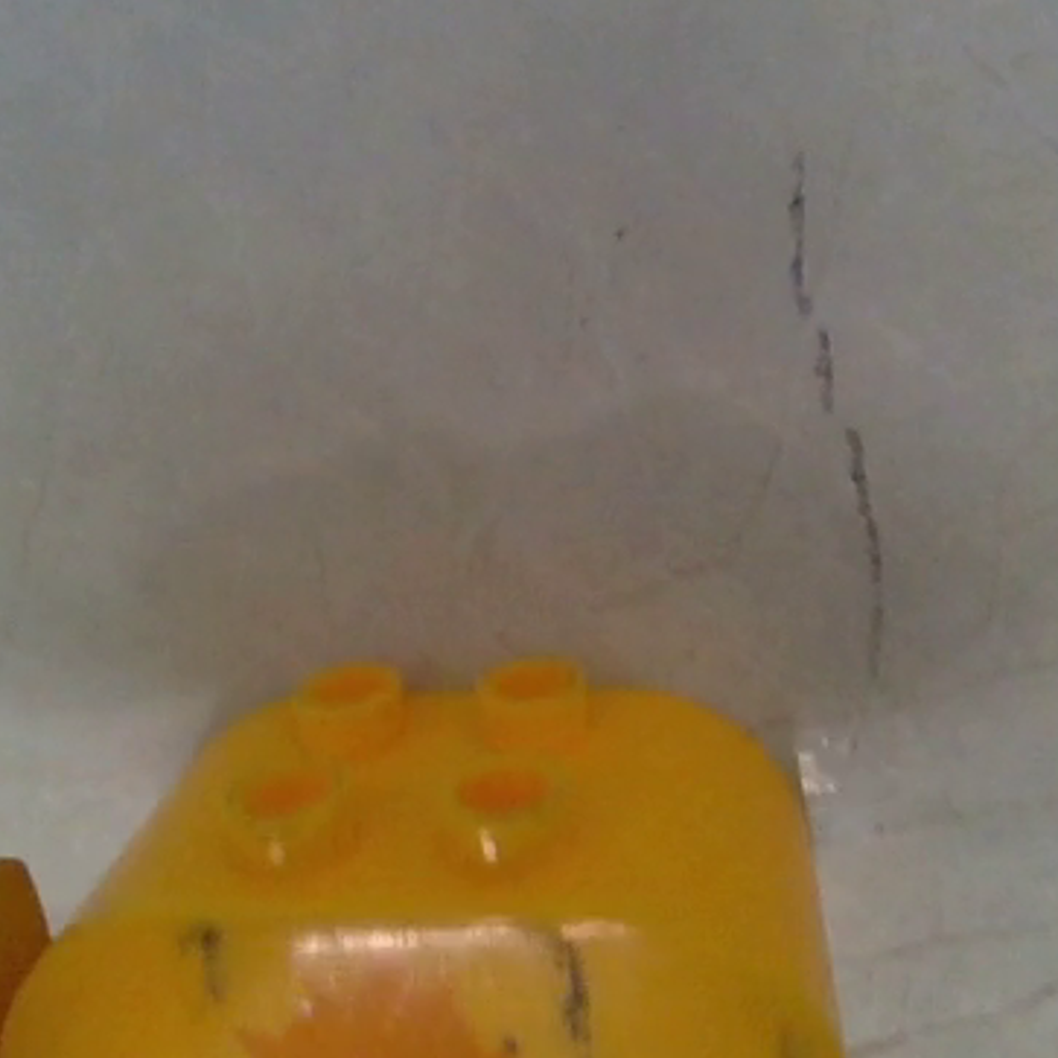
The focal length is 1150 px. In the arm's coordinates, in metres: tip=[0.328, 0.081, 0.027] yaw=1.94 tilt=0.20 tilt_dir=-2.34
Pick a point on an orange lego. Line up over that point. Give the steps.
Orange lego: at (496, 931)
Where the gripper would land: (582, 916)
Error right in the image ≈ -0.004 m
Error up in the image ≈ 0.011 m
Image right, in the arm's axes = (cos(yaw), sin(yaw)) = (cos(1.94), sin(1.94)) = (-0.361, 0.933)
Image up, in the arm's axes = (-sin(yaw), cos(yaw)) = (-0.933, -0.361)
Move = error right * image right + error up * image up = -0.004 * (-0.361, 0.933) + 0.011 * (-0.933, -0.361) = (-0.009, -0.008) m
Goal = tip + move = (0.328, 0.081) + (-0.009, -0.008) = (0.319, 0.073) m
Length of the move = sqrt((-0.009)^2 + (-0.008)^2) = 0.012 m
Lined up already (within 0.02 m)? 0.012 < 0.02, so yes
